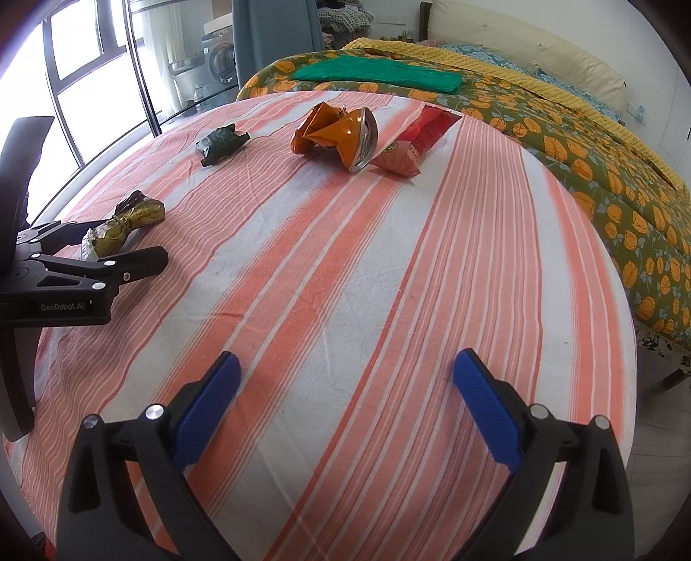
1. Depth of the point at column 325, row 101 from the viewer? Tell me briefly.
Somewhere near 12.7 inches.
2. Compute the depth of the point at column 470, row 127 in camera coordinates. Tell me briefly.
I'd say 10.7 inches.
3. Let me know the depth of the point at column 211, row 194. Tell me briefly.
I'd say 7.5 inches.
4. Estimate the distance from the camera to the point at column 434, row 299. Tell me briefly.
Estimated at 5.1 inches.
